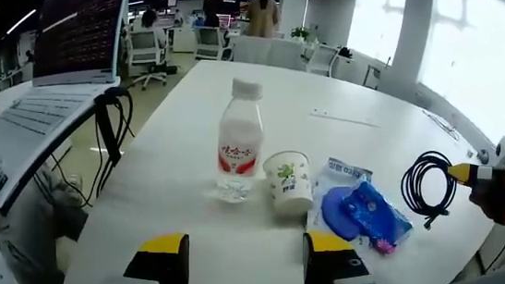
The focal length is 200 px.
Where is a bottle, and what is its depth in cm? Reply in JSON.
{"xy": [239, 129], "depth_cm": 20.6}
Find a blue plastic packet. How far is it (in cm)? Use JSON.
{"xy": [379, 220], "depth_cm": 24.4}
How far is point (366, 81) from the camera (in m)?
2.732
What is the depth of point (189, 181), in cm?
29.9
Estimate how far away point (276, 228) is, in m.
0.251
